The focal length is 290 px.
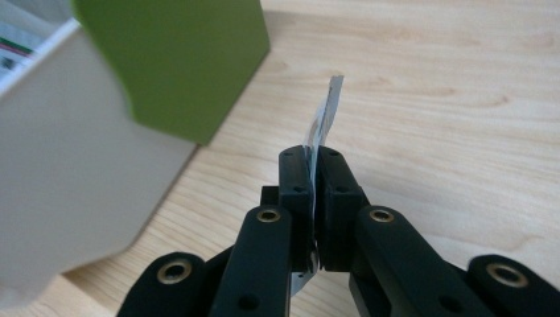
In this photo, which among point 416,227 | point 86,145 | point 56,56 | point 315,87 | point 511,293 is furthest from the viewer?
point 315,87

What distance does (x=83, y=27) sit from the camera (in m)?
0.120

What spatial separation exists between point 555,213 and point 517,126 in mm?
59

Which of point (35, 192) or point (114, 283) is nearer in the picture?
point (35, 192)

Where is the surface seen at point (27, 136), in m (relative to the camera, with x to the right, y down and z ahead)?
(-0.103, -0.009, 0.116)

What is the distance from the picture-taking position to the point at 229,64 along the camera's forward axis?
8.51 inches

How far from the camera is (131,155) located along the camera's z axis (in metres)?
0.165

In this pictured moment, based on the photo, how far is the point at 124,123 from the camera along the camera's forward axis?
155 mm

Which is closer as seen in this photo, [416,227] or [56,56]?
[56,56]

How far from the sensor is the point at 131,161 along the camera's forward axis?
0.545 feet

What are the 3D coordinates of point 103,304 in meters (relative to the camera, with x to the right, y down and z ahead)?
(-0.105, 0.088, 0.171)

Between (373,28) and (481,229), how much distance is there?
0.626 ft

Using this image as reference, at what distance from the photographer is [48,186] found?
0.129m

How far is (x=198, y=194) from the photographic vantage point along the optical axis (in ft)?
0.655

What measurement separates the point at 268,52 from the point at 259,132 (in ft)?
0.311

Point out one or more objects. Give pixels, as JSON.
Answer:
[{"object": "thin packet", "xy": [325, 119]}]

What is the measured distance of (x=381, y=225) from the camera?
0.069 m

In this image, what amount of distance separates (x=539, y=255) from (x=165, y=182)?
0.715 feet
